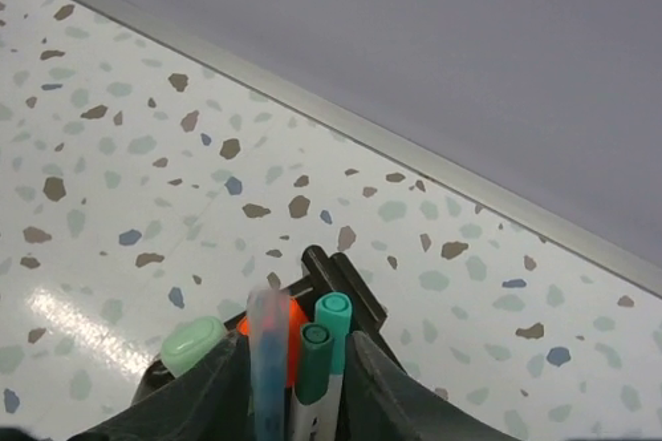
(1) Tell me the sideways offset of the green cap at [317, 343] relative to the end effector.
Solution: 0.3 inches right.
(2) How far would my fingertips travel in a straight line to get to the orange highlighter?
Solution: 1.3 inches.
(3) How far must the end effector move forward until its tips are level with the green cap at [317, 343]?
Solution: 0.4 inches.
